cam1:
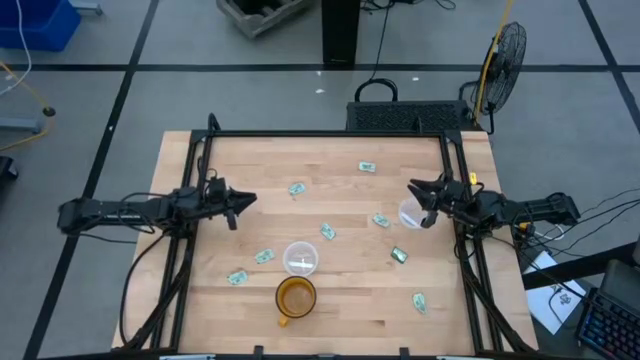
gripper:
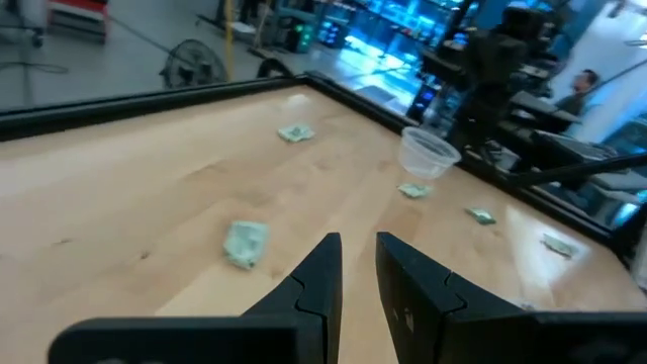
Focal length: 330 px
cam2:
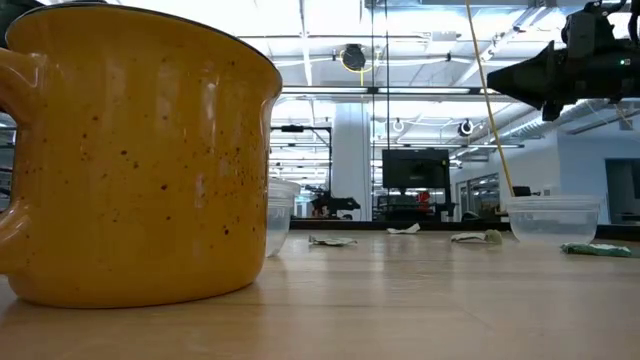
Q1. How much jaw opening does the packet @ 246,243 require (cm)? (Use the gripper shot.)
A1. approx. 3.3 cm

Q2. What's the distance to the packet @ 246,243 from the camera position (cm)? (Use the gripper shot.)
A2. approx. 28.0 cm

